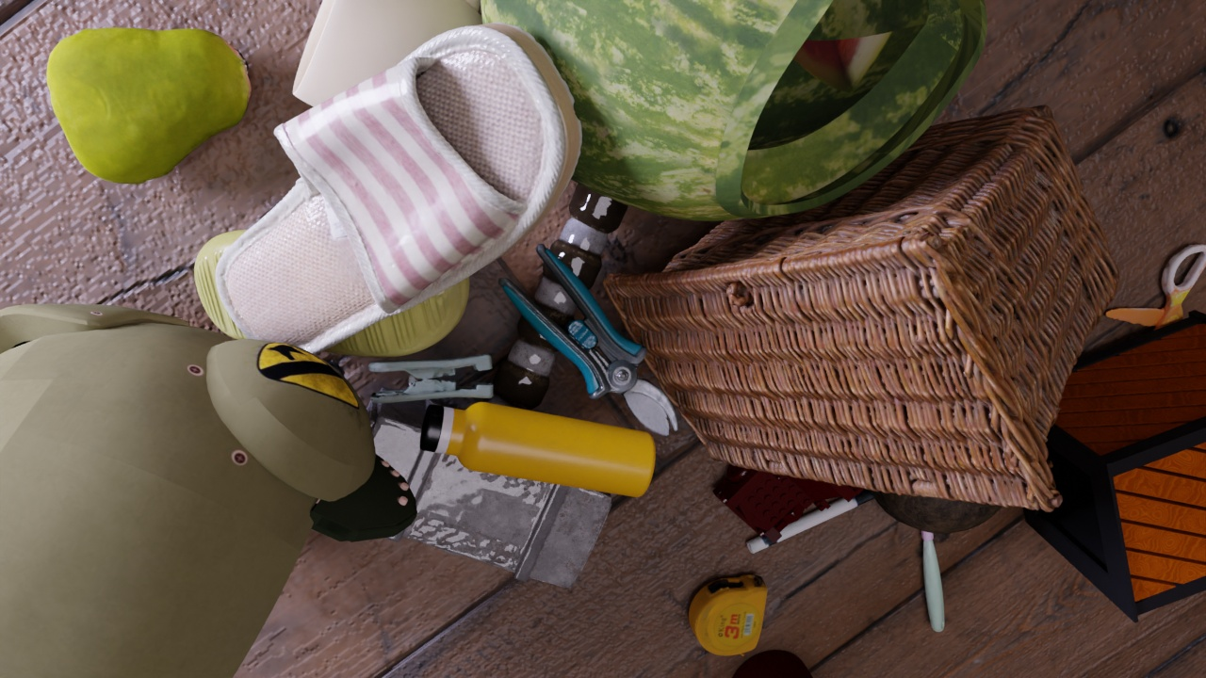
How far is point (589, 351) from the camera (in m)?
0.54
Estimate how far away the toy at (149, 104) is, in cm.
51.3
